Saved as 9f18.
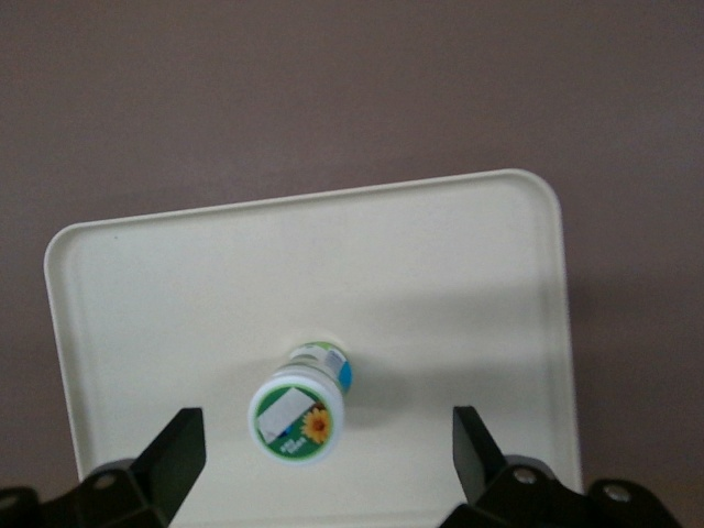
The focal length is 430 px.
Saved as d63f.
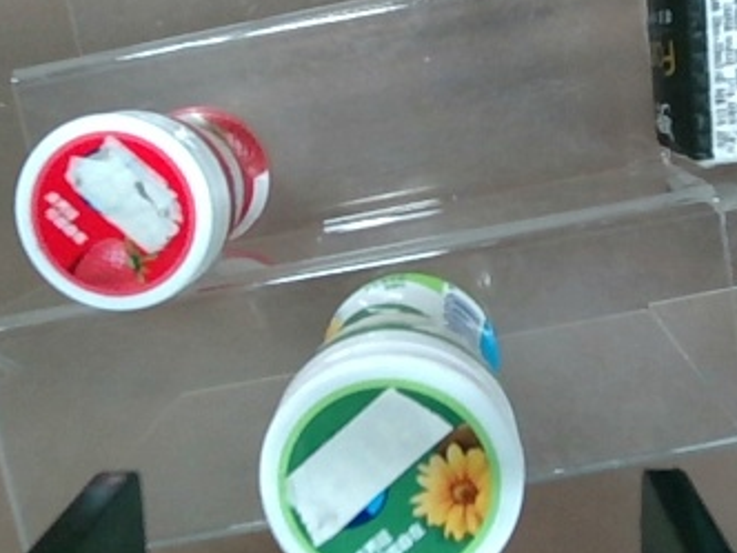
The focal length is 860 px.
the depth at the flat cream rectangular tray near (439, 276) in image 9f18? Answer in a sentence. Measured from the camera, the flat cream rectangular tray near (439, 276) in image 9f18 is 12.3 inches away.
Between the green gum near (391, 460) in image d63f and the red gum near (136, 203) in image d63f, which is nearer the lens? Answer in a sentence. Measured from the camera, the closer of the red gum near (136, 203) in image d63f and the green gum near (391, 460) in image d63f is the green gum.
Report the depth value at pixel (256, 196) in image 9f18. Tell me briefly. The camera depth at pixel (256, 196) in image 9f18 is 12.6 inches.
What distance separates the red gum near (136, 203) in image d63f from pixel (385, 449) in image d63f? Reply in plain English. Straight-line distance, the red gum near (136, 203) in image d63f to pixel (385, 449) in image d63f: 4.1 inches.
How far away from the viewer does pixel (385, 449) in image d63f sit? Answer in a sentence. The estimated depth of pixel (385, 449) in image d63f from the camera is 7.0 inches.
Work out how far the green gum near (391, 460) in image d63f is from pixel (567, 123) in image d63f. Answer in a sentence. The green gum near (391, 460) in image d63f and pixel (567, 123) in image d63f are 9.7 inches apart.
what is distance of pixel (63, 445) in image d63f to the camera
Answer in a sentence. Pixel (63, 445) in image d63f appears at a camera distance of 11.3 inches.
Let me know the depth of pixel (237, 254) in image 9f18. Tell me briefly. The camera depth at pixel (237, 254) in image 9f18 is 12.8 inches.
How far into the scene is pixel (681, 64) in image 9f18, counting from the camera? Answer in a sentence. Along the camera's viewing axis, pixel (681, 64) in image 9f18 is 11.4 inches out.
